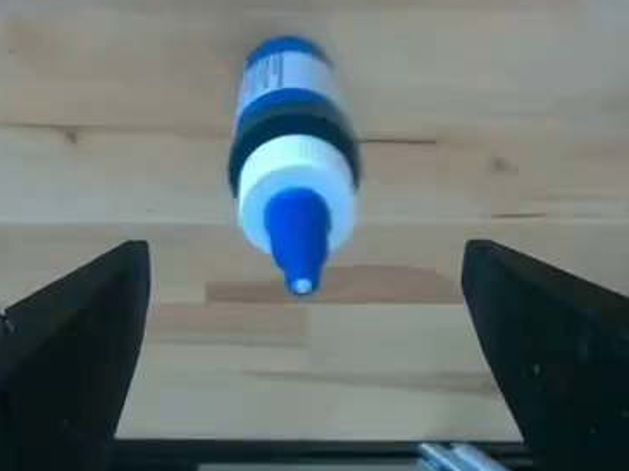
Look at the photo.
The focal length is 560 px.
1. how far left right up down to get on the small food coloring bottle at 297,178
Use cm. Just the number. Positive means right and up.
(-0.4, 0.7)
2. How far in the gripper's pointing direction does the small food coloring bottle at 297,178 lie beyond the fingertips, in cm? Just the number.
3.4
